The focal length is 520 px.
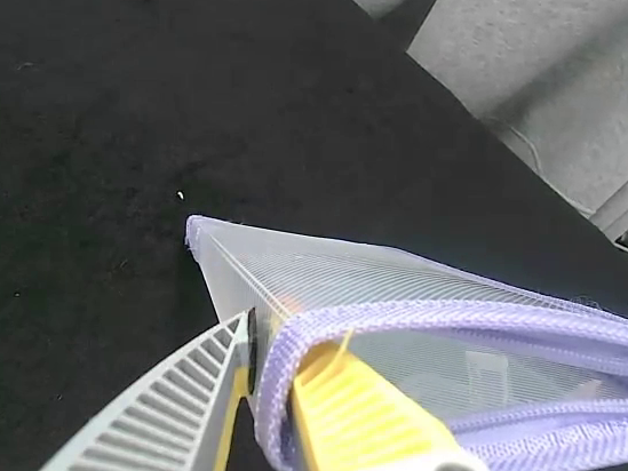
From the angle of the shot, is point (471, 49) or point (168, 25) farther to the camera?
point (471, 49)

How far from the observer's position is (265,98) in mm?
368

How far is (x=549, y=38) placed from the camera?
516 mm

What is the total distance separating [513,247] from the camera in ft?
1.29

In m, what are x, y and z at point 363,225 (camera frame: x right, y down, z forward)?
(0.033, -0.007, 0.353)

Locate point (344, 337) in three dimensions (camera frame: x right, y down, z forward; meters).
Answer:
(0.007, 0.023, 0.116)

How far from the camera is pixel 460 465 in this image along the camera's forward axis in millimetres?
80

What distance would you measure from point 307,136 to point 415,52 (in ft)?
0.88

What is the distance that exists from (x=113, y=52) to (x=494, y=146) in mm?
301

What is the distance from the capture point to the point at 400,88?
424mm

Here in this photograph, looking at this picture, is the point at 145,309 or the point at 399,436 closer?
the point at 399,436

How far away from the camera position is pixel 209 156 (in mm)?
331

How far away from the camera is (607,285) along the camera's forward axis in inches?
16.31

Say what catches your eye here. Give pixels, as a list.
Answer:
- pouch [436, 292]

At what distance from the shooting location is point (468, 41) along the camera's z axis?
1.758 feet

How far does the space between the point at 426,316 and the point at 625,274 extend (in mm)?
378

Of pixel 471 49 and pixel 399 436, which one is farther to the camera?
pixel 471 49

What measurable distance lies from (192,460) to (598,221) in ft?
2.09
